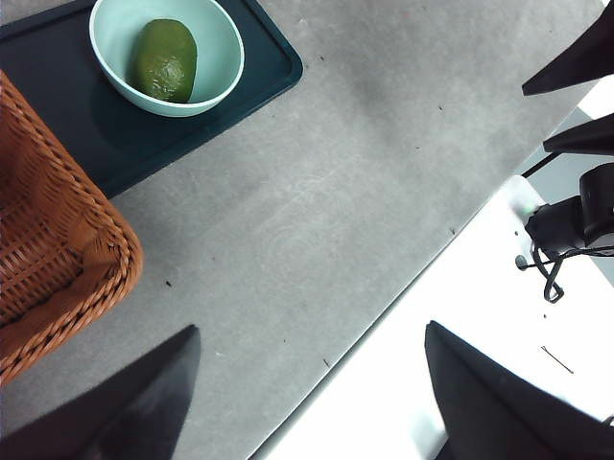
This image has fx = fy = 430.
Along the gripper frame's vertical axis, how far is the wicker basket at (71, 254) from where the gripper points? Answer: down 6.3 cm
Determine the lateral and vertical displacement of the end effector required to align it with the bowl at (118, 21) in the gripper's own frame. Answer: left 16.8 cm, up 10.8 cm
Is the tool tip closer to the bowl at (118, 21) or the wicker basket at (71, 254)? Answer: wicker basket
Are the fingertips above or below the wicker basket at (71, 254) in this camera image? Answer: below
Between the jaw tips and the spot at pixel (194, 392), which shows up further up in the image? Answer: the jaw tips
